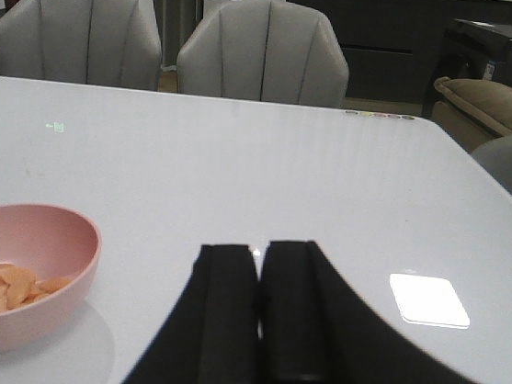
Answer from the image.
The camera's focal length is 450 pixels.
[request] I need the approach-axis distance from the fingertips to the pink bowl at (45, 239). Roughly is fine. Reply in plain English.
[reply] 231 millimeters in the pointing direction.
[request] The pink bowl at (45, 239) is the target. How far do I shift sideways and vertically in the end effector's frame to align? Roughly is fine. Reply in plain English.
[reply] Aligning the claw with the pink bowl at (45, 239) in the gripper frame takes 174 millimeters to the left and 130 millimeters down.
